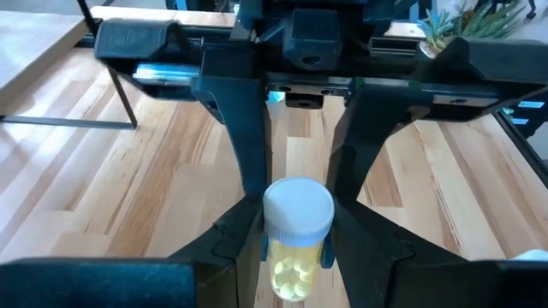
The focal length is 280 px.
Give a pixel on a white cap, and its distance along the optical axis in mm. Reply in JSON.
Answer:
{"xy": [297, 210], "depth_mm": 93}

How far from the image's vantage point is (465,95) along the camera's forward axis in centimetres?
11.6

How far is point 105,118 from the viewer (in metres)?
0.38

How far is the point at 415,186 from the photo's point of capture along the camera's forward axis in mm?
323

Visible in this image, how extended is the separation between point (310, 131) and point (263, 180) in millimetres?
263

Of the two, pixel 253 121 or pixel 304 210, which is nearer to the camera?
pixel 304 210

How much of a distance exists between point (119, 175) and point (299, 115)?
0.24 m

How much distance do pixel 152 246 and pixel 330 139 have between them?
9.65 inches

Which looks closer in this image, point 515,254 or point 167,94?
point 167,94

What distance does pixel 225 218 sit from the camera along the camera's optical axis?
7.9 cm

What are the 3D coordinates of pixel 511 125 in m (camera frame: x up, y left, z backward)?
(0.045, -0.344, -0.401)

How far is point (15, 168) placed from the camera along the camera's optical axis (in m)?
0.32

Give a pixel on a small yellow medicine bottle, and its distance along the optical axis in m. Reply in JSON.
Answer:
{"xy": [293, 273], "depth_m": 0.109}

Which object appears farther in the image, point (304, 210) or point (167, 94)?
point (167, 94)

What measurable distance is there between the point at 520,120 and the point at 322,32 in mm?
674

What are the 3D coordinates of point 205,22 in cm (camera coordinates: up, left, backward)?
(27.7, 14.7, -57.2)

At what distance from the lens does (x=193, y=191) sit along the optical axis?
12.17 inches

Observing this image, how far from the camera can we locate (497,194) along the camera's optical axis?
12.59 inches

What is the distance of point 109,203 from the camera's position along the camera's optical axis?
0.966ft
